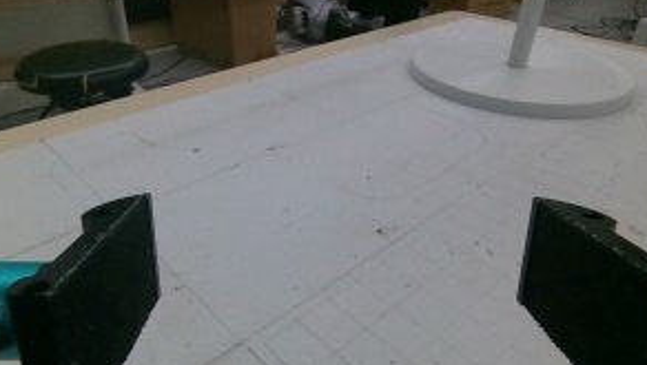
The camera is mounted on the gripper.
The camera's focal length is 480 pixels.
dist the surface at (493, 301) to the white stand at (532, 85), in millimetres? 286 millimetres.
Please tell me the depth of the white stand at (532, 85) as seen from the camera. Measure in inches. 17.9 inches.
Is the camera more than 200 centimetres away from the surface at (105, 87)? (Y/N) N.
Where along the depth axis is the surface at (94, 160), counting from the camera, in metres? 0.336 metres.
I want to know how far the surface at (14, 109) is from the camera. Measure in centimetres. 188.4 centimetres.
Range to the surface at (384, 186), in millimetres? 318 millimetres.
